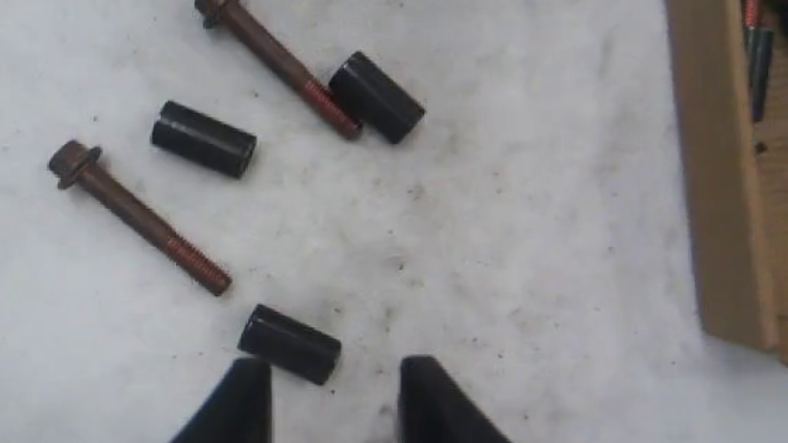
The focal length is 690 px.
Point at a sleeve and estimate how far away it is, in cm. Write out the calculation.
Location: (291, 346)
Opposite edges: (245, 324), (336, 366)
Span in pixels = √((336 - 245)² + (366 - 324)²) = 100 px
Physical span ≈ 3.5 cm
Depth = focal length × physical span / span in pixels = 690 × 3.5 / 100 = 24.1 cm
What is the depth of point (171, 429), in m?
0.25
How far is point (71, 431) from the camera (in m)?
0.24
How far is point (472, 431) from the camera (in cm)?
9.1
